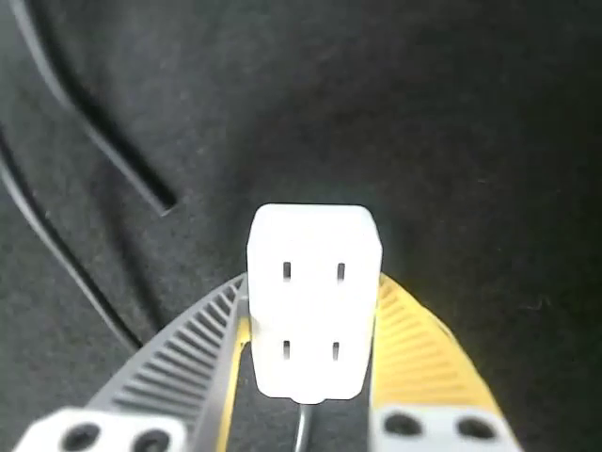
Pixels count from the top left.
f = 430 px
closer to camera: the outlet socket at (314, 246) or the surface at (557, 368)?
Closer: the outlet socket at (314, 246)
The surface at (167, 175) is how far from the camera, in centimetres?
That's 11 centimetres.
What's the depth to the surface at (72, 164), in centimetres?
Depth: 11 centimetres.
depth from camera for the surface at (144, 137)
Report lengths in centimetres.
Roughly 11 centimetres.
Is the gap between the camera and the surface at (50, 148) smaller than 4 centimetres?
nope
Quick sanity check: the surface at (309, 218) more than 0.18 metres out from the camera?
nope
